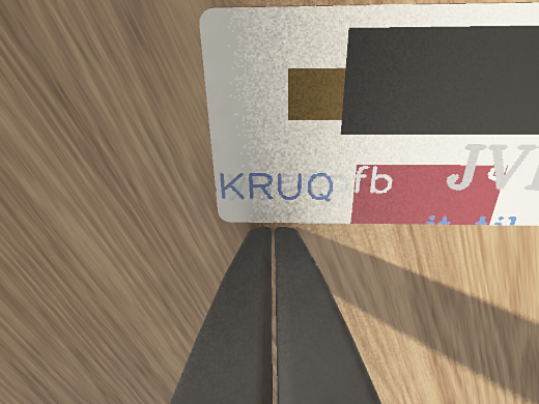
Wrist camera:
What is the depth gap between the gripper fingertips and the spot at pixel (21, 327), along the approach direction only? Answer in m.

0.005m

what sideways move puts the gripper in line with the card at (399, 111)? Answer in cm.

right by 2.7cm

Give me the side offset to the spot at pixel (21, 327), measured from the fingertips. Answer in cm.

left by 8.2cm

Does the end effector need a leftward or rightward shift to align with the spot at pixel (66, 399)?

left

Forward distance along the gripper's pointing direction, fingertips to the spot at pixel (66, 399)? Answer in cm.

0.7cm

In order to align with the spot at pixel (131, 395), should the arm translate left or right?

left

